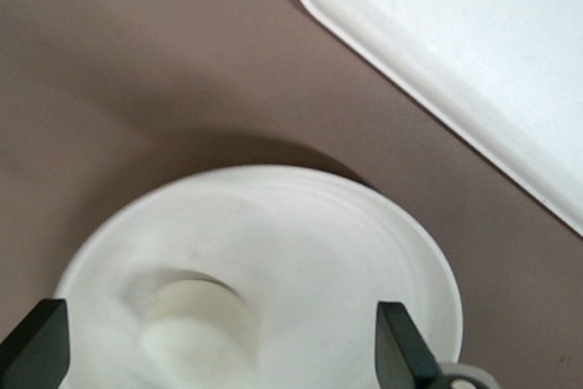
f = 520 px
Relative to the camera, the bun sits at a depth of 257 mm.
The estimated width of the bun is 68 mm.
The z-distance from the camera to the plate is 253 mm.
